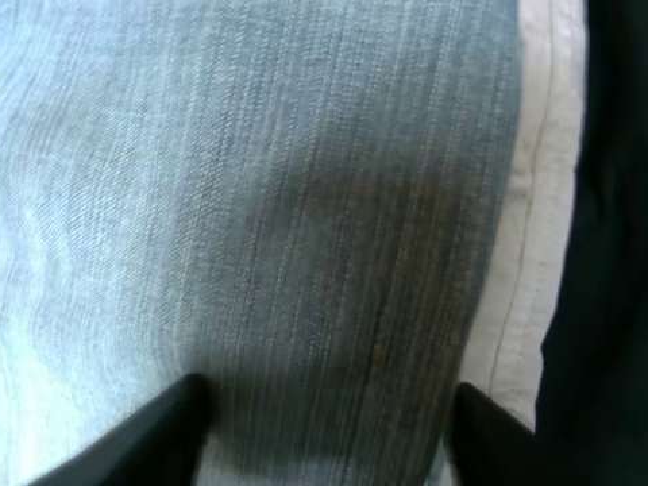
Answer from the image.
depth of point (286, 385)
Answer in cm.
Around 10.1 cm.

How far apart, point to point, are point (596, 89) and point (558, 178), in cm?
Around 2.5 cm.

Range to point (609, 238), in cm?
Around 11.3 cm.

the camera and point (311, 367) more than 8 cm apart? (Y/N)
Y.

For this image, is point (558, 178) less than 20 cm away from the camera? (Y/N)
Y.

